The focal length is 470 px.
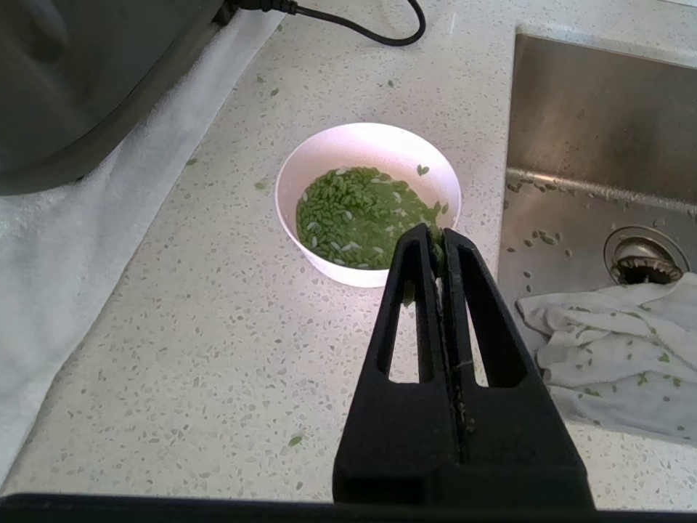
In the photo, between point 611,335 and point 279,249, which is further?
point 611,335

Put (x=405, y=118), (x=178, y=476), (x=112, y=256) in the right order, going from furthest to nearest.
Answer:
(x=405, y=118)
(x=112, y=256)
(x=178, y=476)

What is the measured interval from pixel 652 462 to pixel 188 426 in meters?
0.291

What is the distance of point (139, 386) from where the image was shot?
31.6 centimetres

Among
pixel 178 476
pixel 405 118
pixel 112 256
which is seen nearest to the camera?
pixel 178 476

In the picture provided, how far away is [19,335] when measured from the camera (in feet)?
1.080

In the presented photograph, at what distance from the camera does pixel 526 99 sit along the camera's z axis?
56.9 centimetres

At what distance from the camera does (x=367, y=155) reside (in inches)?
14.40

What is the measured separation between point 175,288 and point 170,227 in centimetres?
5.3

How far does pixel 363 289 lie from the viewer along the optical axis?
34.7cm

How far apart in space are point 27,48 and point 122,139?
12.4 cm

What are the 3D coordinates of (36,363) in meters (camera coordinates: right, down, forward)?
(-0.202, 0.067, 0.322)

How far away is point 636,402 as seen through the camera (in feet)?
1.548

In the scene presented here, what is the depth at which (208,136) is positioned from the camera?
1.363ft

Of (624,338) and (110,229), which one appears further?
(624,338)

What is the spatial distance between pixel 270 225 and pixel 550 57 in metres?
0.386

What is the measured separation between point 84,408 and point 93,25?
0.236 meters

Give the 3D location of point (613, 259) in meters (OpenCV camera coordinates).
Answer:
(0.356, -0.002, 0.596)

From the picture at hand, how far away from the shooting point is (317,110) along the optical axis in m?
0.433

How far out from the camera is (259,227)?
373 millimetres

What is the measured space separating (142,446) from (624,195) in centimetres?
66.9

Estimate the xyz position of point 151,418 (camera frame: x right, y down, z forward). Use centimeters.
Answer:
(-12.4, 9.9, 30.6)

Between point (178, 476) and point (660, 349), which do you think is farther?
point (660, 349)
